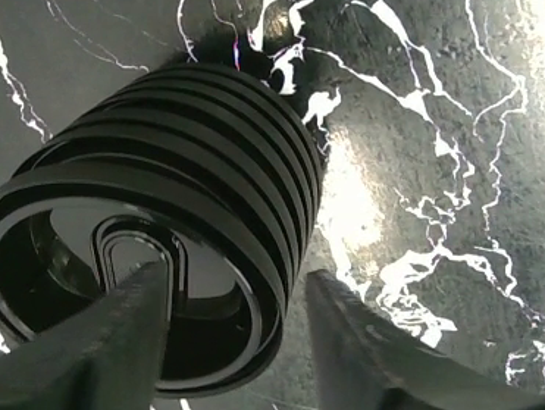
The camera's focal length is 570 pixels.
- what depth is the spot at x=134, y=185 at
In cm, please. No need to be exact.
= 13
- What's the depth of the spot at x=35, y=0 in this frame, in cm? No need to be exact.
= 22
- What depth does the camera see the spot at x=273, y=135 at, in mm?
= 177
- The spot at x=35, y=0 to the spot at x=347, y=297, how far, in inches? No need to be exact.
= 7
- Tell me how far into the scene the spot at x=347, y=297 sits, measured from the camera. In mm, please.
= 119
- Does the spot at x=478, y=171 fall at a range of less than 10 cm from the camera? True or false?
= False
